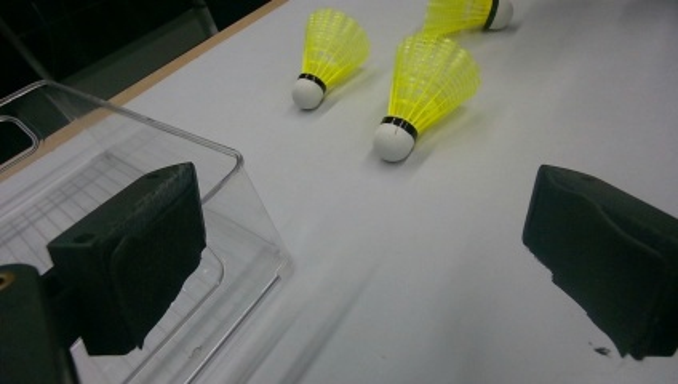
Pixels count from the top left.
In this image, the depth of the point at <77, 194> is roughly 11.4 inches.
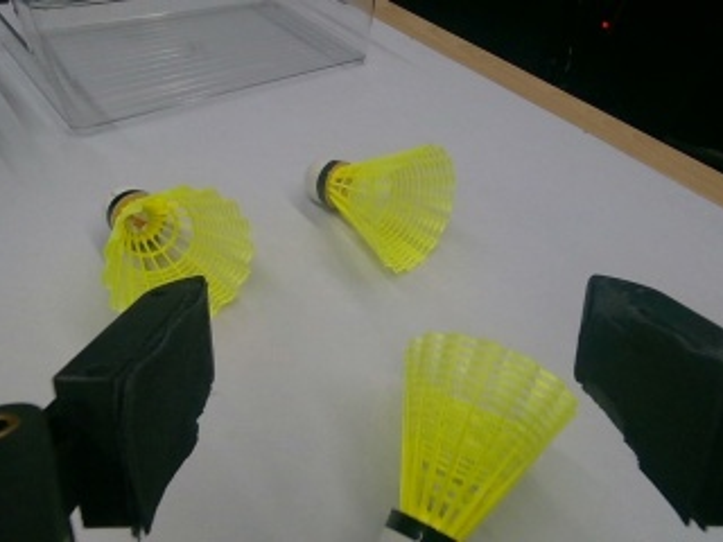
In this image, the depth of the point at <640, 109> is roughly 66.1 inches.
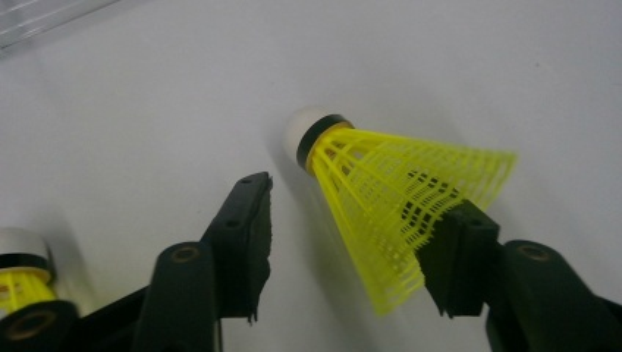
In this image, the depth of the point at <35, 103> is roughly 5.8 inches.
